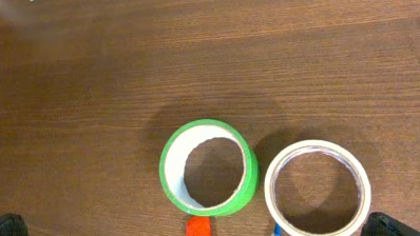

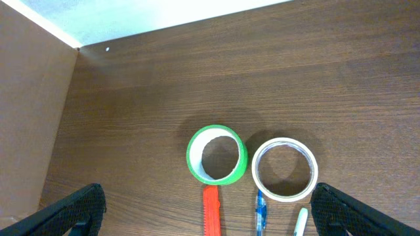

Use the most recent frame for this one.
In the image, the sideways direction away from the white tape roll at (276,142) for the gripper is left.
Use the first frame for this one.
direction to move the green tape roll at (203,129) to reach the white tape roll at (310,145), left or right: right
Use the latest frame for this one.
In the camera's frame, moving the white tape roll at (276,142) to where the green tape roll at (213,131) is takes 96 millimetres left, 15 millimetres up and 22 millimetres forward.
